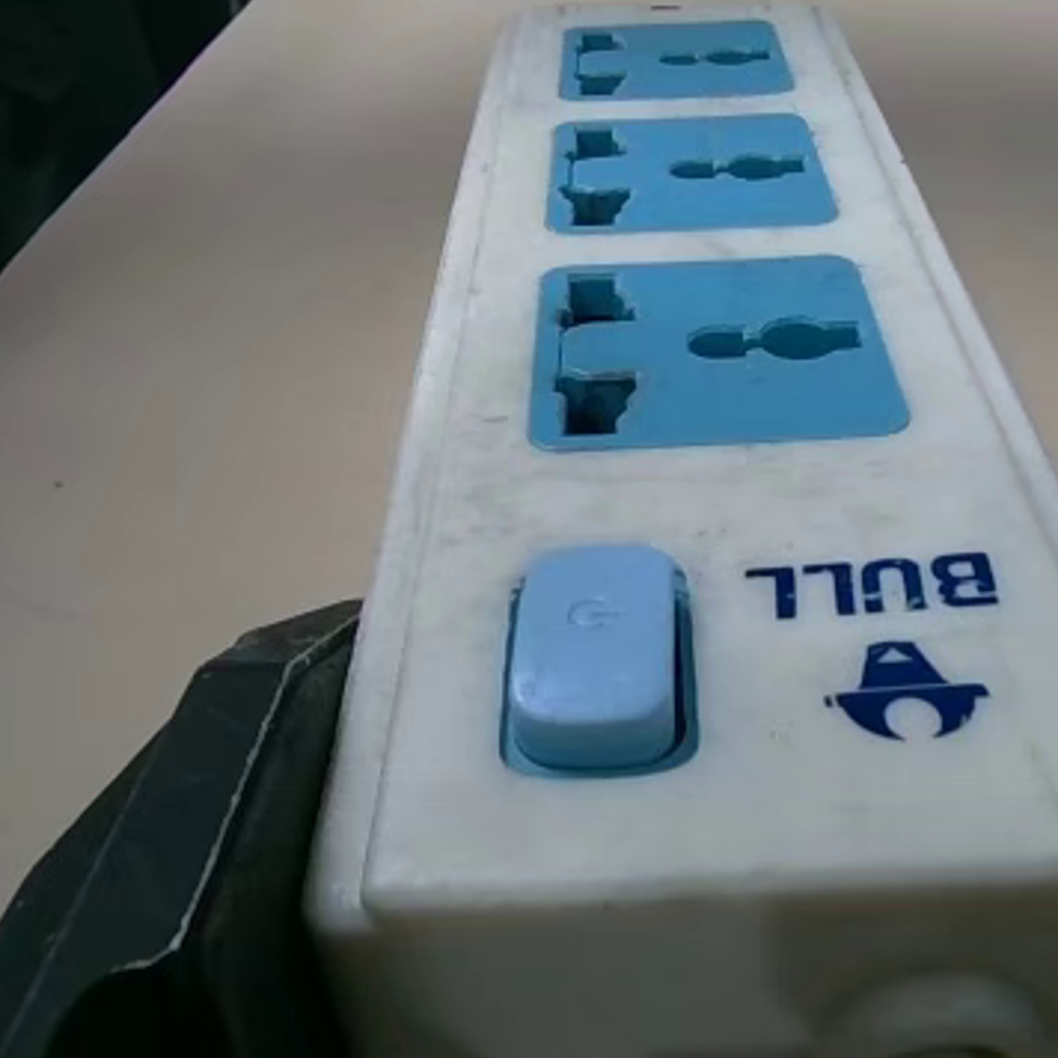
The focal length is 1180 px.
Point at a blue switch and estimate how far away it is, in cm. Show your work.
Location: (595, 670)
Edge pixels: (509, 658), (679, 658)
Size in the image = 679 - 509 = 170 px
Physical size ≈ 1.0 cm
Distance from the camera = focal length · physical size / size in the image = 1180 · 1.0 / 170 = 6.9 cm
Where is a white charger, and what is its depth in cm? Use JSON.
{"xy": [765, 774], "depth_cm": 6.8}
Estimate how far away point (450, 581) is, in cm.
8.0
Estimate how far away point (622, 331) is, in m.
0.11
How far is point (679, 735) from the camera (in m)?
0.07
